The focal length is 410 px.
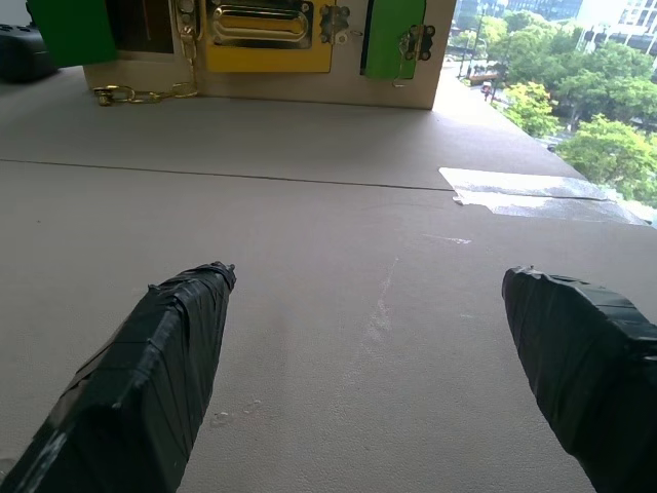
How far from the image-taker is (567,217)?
24.5 cm

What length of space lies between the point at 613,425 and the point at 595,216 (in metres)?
0.23

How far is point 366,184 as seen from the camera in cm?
25.2

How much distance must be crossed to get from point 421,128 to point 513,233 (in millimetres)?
163

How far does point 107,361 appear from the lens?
0.06 meters

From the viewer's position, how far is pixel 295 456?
0.358ft

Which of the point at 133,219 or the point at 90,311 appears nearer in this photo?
the point at 90,311

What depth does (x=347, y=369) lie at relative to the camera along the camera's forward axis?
0.446 ft

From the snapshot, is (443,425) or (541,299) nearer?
(541,299)

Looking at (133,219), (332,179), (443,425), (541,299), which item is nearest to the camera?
(541,299)

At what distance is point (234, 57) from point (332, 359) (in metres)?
0.28

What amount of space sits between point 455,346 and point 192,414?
10.4cm

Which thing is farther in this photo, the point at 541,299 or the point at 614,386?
the point at 541,299

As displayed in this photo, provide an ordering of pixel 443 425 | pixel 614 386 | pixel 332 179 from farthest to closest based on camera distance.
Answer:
pixel 332 179 > pixel 443 425 > pixel 614 386

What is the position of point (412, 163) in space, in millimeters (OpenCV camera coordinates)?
(63, -58, 287)

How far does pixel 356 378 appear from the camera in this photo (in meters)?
0.13

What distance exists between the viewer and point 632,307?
6.9cm

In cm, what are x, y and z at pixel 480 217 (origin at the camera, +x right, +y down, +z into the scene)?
(9.2, -1.7, 23.6)

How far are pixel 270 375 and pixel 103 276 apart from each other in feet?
0.27

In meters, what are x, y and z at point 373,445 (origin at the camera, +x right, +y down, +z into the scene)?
(0.014, 0.056, 0.114)

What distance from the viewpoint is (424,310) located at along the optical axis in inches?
6.45

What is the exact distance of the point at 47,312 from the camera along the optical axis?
0.471 ft
